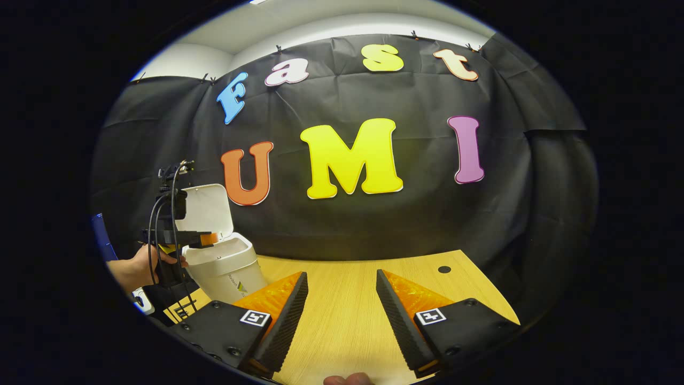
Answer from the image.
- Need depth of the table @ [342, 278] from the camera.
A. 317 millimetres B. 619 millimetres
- B
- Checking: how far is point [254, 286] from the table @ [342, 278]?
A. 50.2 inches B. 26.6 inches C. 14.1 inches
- C
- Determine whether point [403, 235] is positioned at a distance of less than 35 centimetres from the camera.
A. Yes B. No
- B
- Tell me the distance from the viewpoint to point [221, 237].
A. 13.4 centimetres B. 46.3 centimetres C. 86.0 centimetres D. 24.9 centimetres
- B
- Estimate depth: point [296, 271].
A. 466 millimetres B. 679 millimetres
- B
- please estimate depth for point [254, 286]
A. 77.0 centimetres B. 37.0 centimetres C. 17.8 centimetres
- B
